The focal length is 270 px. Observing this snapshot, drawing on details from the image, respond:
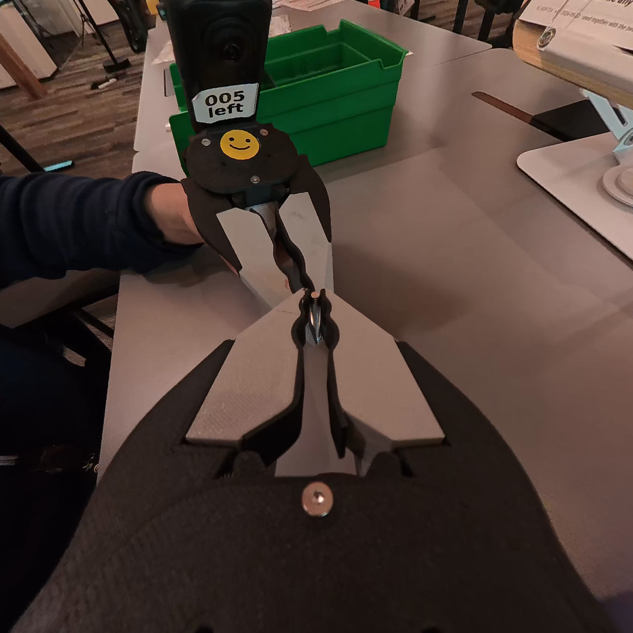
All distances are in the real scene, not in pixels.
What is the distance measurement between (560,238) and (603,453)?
0.651 feet

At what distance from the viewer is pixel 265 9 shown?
4.60 inches

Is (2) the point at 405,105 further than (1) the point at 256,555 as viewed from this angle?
Yes

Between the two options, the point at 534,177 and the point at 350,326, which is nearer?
the point at 350,326

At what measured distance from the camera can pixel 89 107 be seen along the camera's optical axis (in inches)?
119.78

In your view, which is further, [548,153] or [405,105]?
[405,105]

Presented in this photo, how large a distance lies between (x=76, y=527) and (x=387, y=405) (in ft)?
1.119

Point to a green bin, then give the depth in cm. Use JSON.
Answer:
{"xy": [335, 103], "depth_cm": 32.1}

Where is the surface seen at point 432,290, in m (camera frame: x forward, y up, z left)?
(0.247, 0.024, -0.108)

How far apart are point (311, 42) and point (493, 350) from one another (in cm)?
52.9

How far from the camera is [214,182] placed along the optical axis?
16.9 centimetres

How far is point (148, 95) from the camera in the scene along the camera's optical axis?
65.9cm

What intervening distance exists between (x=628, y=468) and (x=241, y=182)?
0.973ft

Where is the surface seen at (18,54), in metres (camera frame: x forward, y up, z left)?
(3.502, 3.458, 3.923)

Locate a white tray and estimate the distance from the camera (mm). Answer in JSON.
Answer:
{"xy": [565, 192], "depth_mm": 290}

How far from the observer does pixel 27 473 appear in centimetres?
22.8

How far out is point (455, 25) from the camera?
0.776m

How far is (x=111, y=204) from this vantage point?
0.266 m

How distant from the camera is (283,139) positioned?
18.7 centimetres
